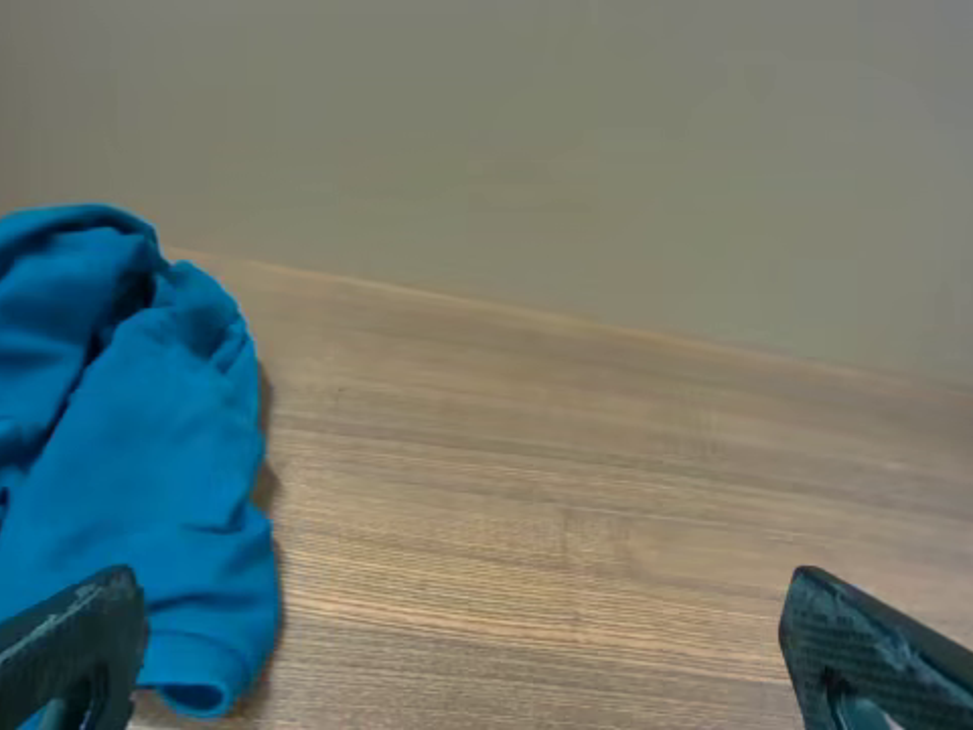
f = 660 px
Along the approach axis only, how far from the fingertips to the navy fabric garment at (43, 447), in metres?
0.179 metres ahead.
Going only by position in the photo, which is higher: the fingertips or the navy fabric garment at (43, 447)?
The navy fabric garment at (43, 447) is higher in the photo.
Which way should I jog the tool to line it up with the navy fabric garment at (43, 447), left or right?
Going by the photo, left.
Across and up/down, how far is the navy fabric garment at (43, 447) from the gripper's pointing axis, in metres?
Move 0.193 metres left and 0.091 metres down.
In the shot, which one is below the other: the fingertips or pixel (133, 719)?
Pixel (133, 719) appears below the fingertips in the shot.
